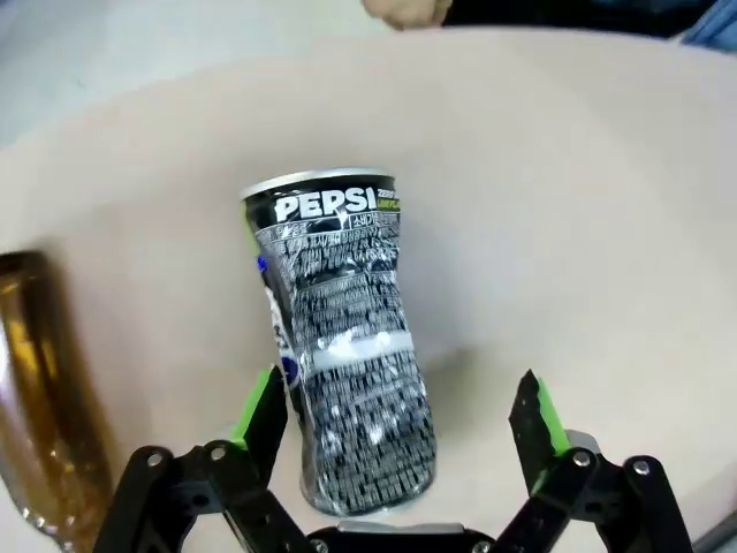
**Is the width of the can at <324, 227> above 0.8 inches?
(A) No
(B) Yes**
B

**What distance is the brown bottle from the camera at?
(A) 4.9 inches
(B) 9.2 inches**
A

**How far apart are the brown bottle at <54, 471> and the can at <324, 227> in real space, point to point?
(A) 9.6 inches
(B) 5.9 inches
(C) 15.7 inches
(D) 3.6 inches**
B

